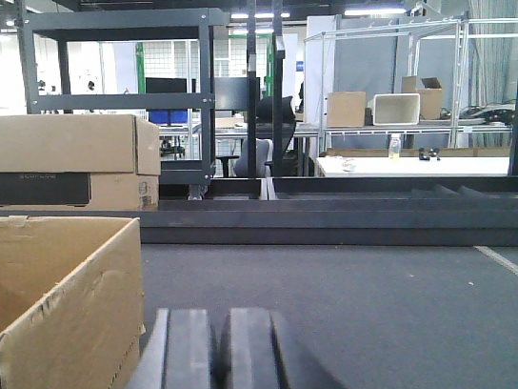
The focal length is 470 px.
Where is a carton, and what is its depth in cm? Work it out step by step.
Location: (34, 161)
Endpoints: (47, 115), (47, 209)
Size in the image = 209 − 115 = 94 px
True size ≈ 22.3 cm
Distance from the camera = focal length × true size ÷ size in the image = 470 × 22.3 ÷ 94 = 111.5 cm
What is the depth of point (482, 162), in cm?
248.7
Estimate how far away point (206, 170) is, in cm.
170.8
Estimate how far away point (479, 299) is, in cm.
75.6
